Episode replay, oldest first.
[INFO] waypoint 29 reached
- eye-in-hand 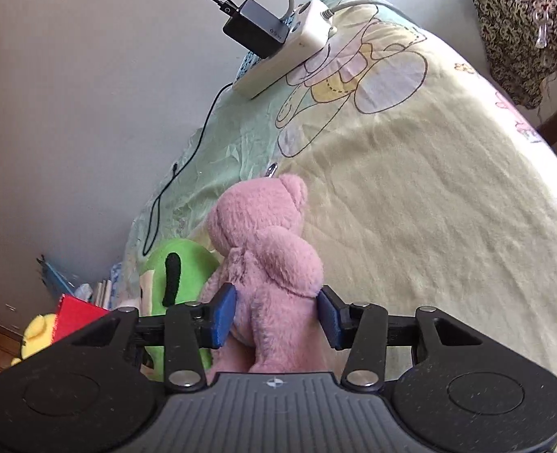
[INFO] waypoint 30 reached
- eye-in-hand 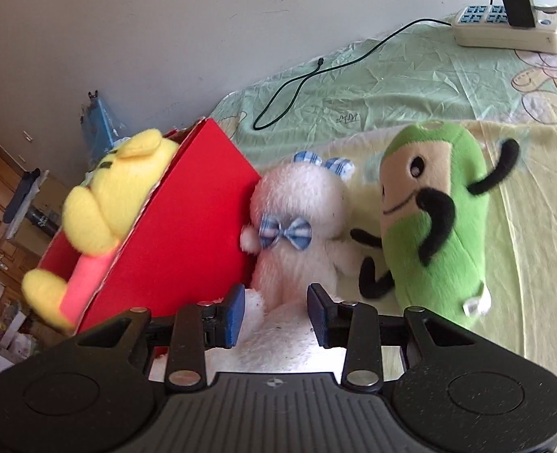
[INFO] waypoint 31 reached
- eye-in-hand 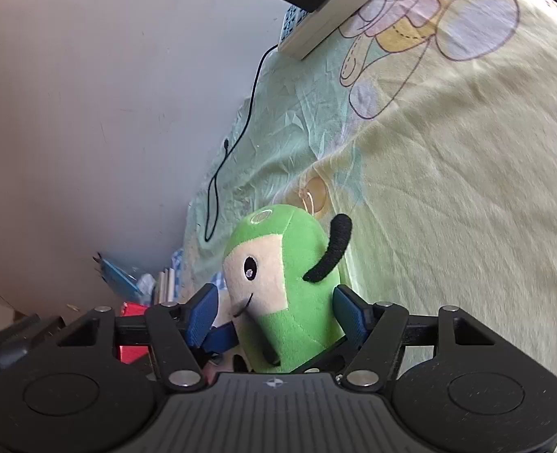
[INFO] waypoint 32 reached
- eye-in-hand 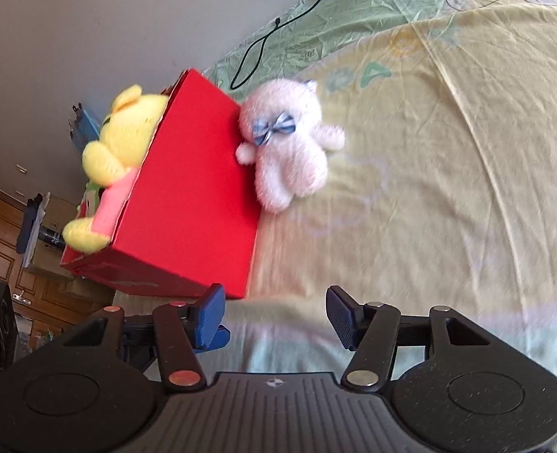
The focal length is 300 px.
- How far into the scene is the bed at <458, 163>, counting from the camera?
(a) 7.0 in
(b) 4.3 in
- (a)
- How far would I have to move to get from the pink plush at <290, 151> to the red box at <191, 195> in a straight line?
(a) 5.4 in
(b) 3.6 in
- (b)
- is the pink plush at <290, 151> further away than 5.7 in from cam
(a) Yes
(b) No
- (a)
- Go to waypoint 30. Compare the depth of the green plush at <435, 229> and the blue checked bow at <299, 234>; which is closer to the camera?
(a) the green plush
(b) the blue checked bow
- (a)
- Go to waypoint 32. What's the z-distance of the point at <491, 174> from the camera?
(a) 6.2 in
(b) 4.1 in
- (a)
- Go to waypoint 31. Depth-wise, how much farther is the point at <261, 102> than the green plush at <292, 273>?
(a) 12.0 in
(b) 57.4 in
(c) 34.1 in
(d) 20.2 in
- (a)
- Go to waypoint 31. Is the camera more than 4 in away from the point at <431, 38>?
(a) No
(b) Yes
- (b)
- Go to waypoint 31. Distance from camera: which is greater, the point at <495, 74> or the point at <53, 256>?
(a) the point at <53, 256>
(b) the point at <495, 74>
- (a)
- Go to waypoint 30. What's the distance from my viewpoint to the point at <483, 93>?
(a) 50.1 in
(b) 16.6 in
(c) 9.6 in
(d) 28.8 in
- (c)
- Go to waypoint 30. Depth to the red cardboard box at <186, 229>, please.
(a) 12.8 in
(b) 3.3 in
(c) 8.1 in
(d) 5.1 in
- (c)
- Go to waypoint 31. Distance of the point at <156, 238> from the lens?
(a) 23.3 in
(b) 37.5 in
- (b)
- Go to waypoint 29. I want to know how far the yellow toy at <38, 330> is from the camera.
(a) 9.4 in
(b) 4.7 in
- (a)
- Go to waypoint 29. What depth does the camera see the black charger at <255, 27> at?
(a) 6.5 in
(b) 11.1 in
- (b)
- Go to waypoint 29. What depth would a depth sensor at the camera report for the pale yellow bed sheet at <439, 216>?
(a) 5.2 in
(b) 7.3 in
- (a)
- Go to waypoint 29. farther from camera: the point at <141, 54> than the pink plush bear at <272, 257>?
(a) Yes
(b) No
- (a)
